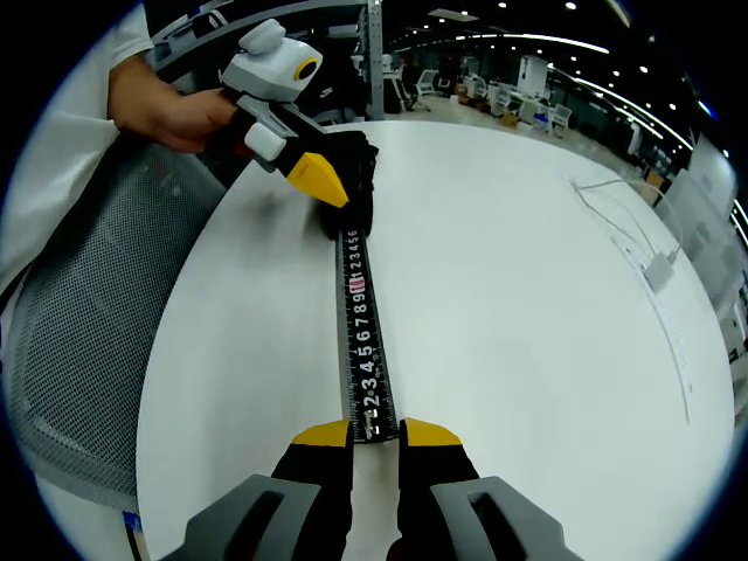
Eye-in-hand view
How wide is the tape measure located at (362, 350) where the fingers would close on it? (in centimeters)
2.3
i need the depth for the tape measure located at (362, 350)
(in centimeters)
13.2
